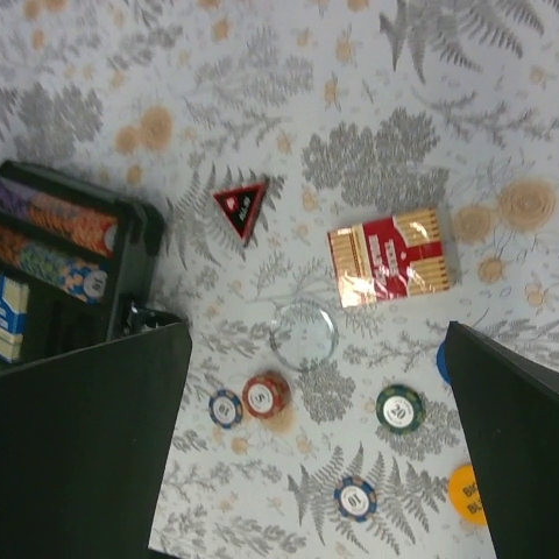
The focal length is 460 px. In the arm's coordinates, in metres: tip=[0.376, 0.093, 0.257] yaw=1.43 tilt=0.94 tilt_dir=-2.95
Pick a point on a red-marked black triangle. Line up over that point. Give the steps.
Red-marked black triangle: pixel (239, 204)
Spot straight below the gripper: (437, 297)
Error right in the picture: about -0.182 m
Error up in the picture: about 0.085 m
Picture right, in the arm's axes = (cos(yaw), sin(yaw)) = (cos(1.43), sin(1.43)) = (0.140, 0.990)
Picture up, in the arm's axes = (-sin(yaw), cos(yaw)) = (-0.990, 0.140)
Move = error right * picture right + error up * picture up = -0.182 * (0.140, 0.990) + 0.085 * (-0.990, 0.140) = (-0.110, -0.168) m
New position = tip + move = (0.376, 0.093) + (-0.110, -0.168) = (0.266, -0.075) m
Distance to move = sqrt((-0.110)^2 + (-0.168)^2) = 0.201 m
Lined up before moving (within 0.02 m)? 0.201 >= 0.02, so no
